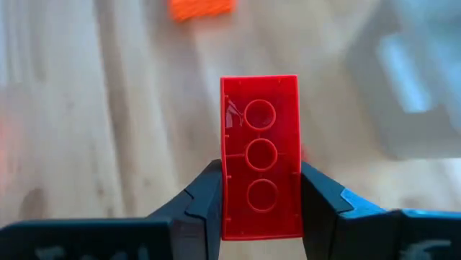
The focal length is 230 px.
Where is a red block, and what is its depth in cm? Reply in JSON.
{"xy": [260, 98], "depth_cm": 9.6}
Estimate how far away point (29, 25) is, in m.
0.217
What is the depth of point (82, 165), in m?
0.189
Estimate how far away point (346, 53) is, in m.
0.242
